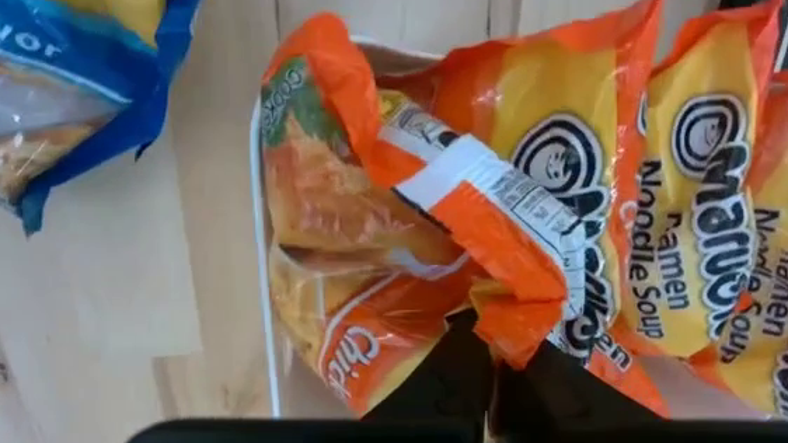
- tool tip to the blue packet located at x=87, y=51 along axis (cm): 2.8
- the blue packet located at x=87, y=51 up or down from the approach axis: up
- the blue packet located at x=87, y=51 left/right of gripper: left
